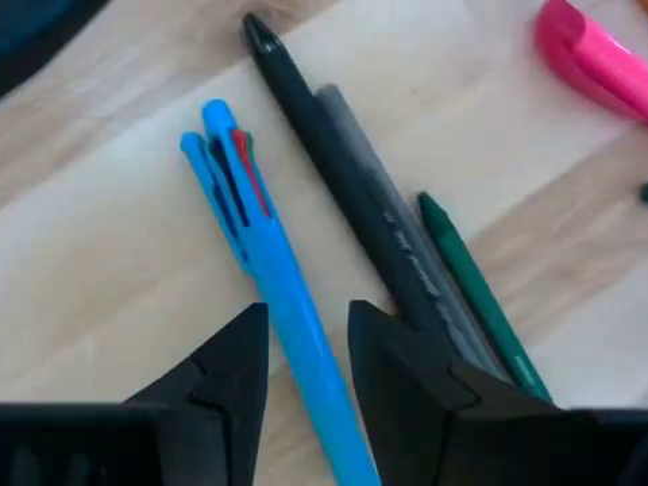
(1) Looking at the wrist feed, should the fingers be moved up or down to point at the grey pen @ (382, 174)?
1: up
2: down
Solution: 1
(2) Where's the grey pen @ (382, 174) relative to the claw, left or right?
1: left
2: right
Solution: 2
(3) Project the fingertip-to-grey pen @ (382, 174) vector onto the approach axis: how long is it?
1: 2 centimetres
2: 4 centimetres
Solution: 2
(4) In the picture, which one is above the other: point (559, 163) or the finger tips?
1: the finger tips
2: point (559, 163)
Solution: 2
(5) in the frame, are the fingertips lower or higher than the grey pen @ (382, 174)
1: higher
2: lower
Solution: 2
